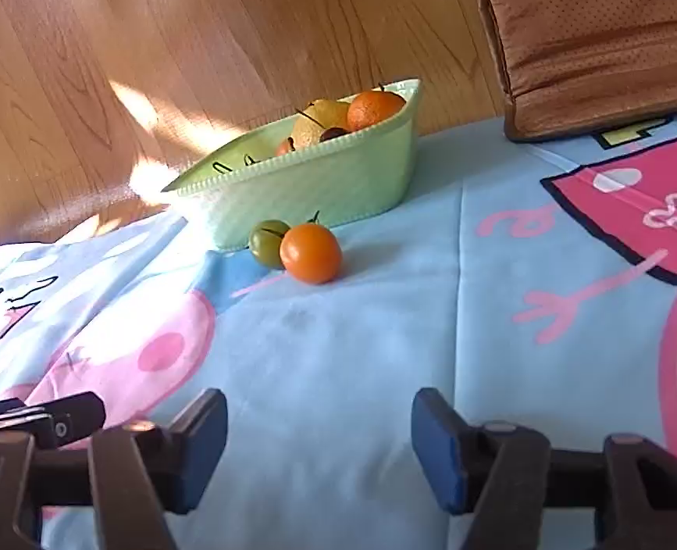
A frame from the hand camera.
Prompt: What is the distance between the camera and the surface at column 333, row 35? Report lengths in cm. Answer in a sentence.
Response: The depth at the surface at column 333, row 35 is 50.1 cm.

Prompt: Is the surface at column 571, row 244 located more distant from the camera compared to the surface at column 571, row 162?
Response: nope

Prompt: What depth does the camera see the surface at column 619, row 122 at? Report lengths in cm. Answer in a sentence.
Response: From where the picture was taken, the surface at column 619, row 122 is about 33.0 cm away.

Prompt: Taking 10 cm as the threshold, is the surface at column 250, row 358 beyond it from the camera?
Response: yep

